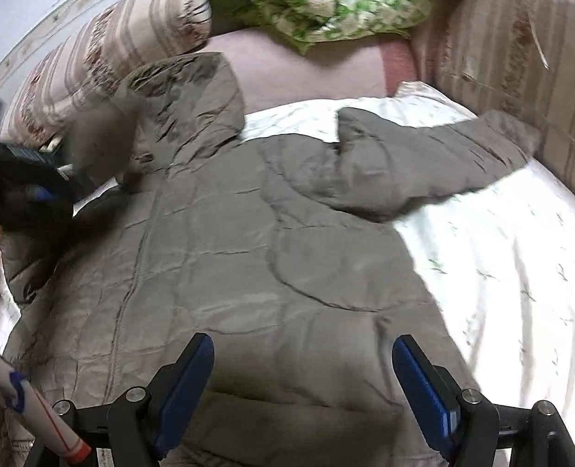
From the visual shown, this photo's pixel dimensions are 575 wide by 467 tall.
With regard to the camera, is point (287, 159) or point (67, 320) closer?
point (67, 320)

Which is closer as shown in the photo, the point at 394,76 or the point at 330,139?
the point at 330,139

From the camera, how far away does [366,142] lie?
0.274 metres

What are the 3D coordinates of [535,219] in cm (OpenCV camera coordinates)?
(29.9, -2.6, 24.7)

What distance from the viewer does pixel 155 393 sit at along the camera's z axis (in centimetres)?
6.4

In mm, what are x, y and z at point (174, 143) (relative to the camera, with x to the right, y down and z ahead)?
(-214, -173, 492)

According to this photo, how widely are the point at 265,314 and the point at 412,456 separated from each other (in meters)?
0.139

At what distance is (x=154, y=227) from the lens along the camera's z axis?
1.079 ft

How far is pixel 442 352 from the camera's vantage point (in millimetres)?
138

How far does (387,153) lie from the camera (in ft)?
0.848

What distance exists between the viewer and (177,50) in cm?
53.1

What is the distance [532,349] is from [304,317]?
189 millimetres

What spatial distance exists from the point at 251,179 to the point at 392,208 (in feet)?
0.607

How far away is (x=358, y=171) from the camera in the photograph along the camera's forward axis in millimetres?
261

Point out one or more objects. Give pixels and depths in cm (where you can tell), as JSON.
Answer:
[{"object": "striped pillow", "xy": [122, 44]}, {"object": "white leaf-print sheet", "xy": [538, 275], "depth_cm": 18.6}, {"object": "grey-brown quilted hooded jacket", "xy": [261, 265], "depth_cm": 24.4}]

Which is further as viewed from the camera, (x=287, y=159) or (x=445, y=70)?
(x=445, y=70)

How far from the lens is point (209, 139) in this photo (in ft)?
1.355

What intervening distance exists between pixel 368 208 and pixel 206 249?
0.537ft
